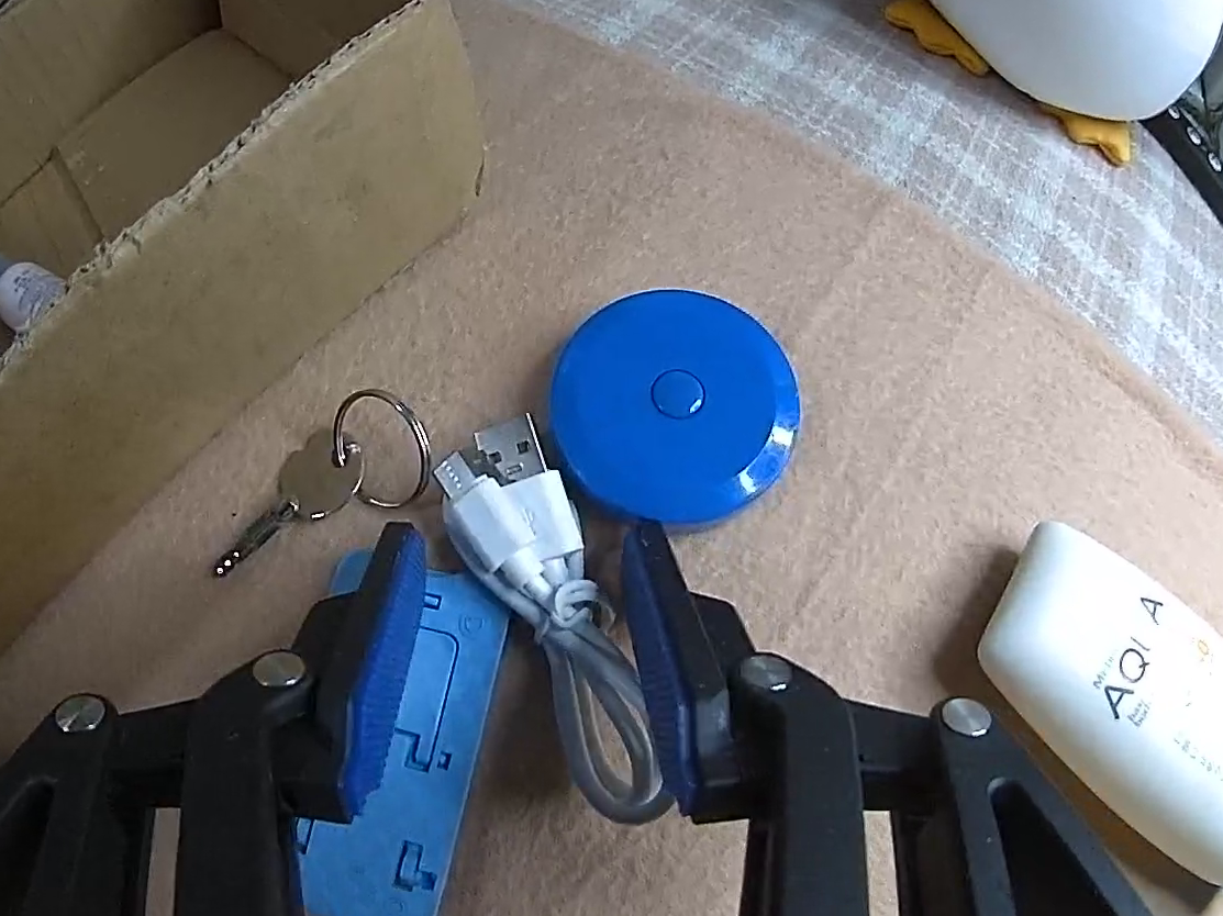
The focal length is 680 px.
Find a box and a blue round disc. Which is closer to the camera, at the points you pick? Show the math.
Box: at (228, 118), depth ≈ 19.0 cm
Blue round disc: at (673, 400), depth ≈ 12.8 cm
Depths: 12.8 < 19.0
Closer to the camera: blue round disc
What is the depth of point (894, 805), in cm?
6.1
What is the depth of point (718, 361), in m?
0.130
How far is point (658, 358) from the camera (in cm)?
13.2
